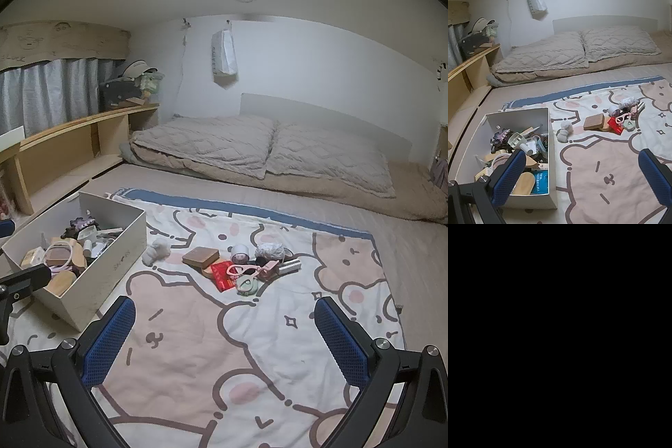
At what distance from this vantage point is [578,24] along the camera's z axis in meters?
1.063

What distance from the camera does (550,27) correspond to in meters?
1.081

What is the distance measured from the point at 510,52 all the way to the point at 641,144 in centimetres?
134.3

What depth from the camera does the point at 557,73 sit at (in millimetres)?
917

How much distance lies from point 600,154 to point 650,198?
205 millimetres

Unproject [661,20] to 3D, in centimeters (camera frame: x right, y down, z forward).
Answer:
(109.5, -106.8, 93.9)

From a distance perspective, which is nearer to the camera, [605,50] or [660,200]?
[660,200]

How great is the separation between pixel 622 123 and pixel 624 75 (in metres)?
0.476

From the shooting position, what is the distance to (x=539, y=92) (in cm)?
80.7

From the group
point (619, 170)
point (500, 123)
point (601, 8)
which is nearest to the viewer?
point (619, 170)

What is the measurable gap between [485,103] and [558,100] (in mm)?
525

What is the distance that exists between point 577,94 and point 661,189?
60.3cm

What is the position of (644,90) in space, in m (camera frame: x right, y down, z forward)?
(0.417, -0.111, 0.572)

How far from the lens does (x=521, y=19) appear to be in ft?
3.340

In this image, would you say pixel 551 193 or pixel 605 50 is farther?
pixel 605 50

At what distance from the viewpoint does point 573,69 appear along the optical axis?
0.909 m

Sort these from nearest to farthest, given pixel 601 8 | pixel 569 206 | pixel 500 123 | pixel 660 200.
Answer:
pixel 660 200 < pixel 569 206 < pixel 500 123 < pixel 601 8

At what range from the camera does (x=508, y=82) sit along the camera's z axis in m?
0.952

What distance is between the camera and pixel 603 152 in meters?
0.386

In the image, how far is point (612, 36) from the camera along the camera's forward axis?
907mm

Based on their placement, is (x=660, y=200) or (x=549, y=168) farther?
(x=549, y=168)

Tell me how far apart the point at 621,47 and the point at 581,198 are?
3.346 feet

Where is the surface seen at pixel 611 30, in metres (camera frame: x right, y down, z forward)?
(0.422, -0.718, 0.950)
